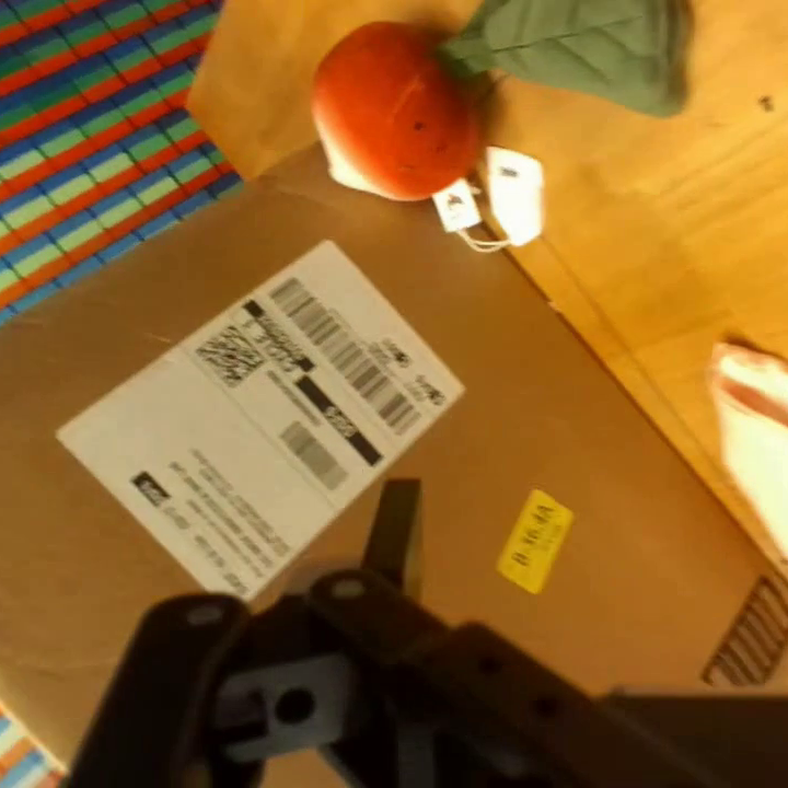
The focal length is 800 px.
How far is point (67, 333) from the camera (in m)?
0.328
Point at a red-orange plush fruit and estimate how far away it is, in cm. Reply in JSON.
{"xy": [394, 113], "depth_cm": 35.6}
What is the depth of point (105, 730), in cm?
8.7
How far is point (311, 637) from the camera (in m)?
0.111
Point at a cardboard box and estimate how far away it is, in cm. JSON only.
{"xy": [20, 565], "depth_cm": 29.8}
